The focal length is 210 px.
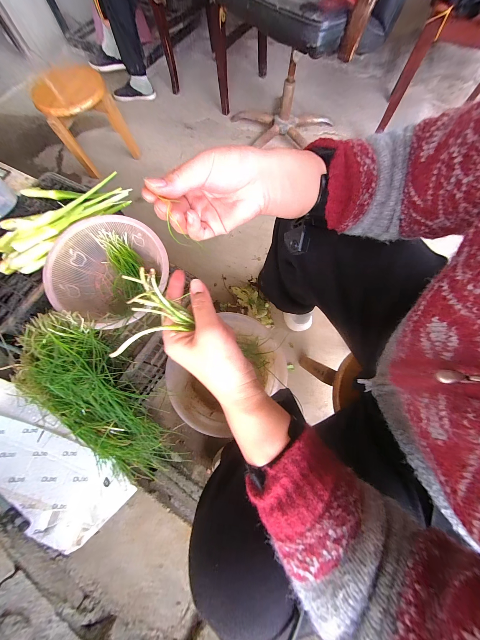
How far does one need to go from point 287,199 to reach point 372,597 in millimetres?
337

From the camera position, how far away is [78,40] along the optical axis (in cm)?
123.1

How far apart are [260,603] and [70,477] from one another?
0.445 metres

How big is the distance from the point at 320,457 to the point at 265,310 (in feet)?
1.973

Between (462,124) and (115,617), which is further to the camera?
(115,617)

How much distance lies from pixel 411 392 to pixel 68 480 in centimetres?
61.8

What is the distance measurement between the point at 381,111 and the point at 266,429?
1.708 meters

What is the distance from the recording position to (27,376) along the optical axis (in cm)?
44.6

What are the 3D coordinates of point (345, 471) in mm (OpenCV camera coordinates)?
(102, 146, 207)

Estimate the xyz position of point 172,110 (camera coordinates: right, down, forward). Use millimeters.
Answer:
(-382, -1190, 1214)

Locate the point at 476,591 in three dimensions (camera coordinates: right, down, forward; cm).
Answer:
(14.7, 16.8, 13.3)

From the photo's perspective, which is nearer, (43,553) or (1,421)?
(43,553)

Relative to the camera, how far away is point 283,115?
1.037m

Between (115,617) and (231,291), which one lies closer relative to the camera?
(115,617)

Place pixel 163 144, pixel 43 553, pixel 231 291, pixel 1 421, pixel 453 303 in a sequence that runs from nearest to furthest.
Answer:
pixel 453 303
pixel 43 553
pixel 1 421
pixel 231 291
pixel 163 144

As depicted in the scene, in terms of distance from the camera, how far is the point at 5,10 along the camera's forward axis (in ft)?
3.539

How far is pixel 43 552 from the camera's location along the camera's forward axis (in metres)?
0.424

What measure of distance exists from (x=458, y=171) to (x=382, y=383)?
0.236 metres

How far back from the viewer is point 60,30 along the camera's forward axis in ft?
3.882

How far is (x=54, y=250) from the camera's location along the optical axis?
526 millimetres

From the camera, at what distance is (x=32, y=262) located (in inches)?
22.15

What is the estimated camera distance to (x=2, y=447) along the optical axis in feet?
1.518

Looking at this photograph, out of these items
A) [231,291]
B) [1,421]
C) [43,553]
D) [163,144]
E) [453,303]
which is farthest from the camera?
[163,144]
